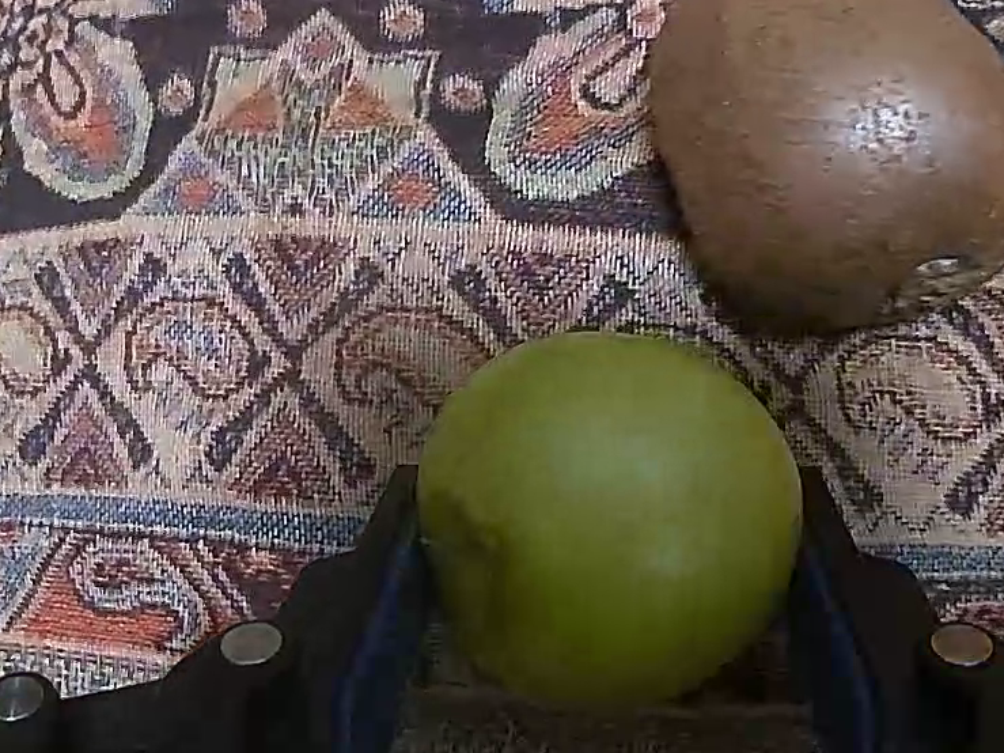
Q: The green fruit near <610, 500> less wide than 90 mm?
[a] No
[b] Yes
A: b
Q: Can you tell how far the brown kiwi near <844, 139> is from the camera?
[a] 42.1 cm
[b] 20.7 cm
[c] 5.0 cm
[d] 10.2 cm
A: d
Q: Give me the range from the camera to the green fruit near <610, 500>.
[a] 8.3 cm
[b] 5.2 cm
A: a
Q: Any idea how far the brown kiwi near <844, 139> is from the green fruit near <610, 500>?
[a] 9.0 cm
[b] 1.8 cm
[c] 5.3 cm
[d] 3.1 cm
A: c
